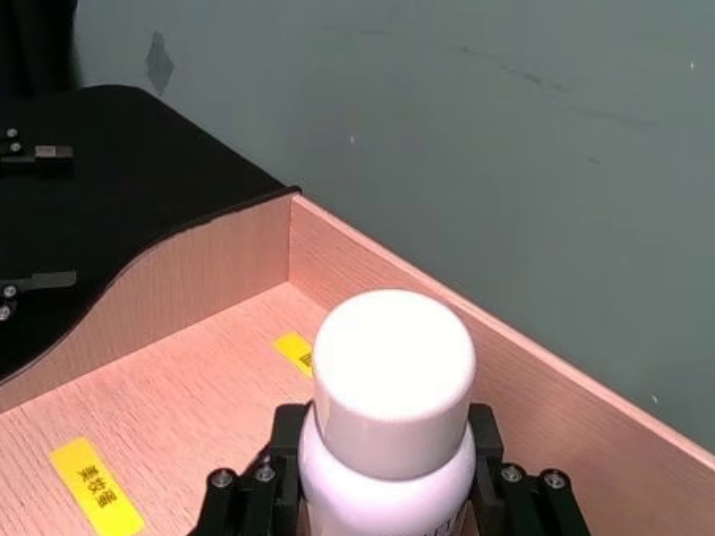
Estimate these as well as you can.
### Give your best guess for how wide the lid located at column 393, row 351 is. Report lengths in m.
Roughly 0.026 m.

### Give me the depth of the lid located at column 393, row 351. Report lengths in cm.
11.0 cm.

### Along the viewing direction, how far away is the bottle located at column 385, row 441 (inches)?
4.1 in.

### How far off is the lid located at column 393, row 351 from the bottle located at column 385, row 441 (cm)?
The distance is about 1.5 cm.

